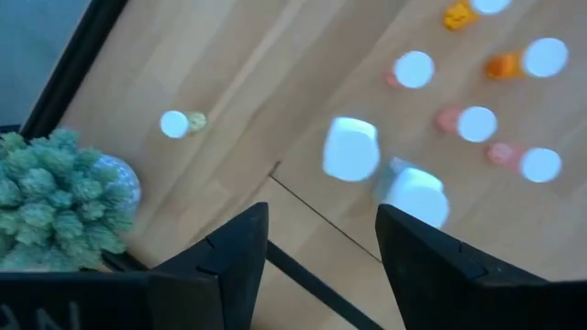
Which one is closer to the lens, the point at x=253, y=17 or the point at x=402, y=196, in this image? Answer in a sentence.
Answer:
Looking at the point at x=253, y=17 and the point at x=402, y=196, what sits nearer the lens is the point at x=402, y=196.
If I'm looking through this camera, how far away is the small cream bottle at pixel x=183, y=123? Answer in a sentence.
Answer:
The distance between the camera and the small cream bottle at pixel x=183, y=123 comes out to 11.7 inches.
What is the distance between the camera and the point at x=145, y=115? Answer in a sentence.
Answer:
The camera is separated from the point at x=145, y=115 by 14.2 inches.
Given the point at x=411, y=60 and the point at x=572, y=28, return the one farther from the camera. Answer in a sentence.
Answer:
Between the point at x=411, y=60 and the point at x=572, y=28, the object deeper in the scene is the point at x=572, y=28.
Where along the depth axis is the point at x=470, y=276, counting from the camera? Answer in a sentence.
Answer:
Along the camera's viewing axis, the point at x=470, y=276 is 2.3 inches out.
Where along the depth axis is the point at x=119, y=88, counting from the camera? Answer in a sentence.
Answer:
The distance between the camera and the point at x=119, y=88 comes out to 14.1 inches.
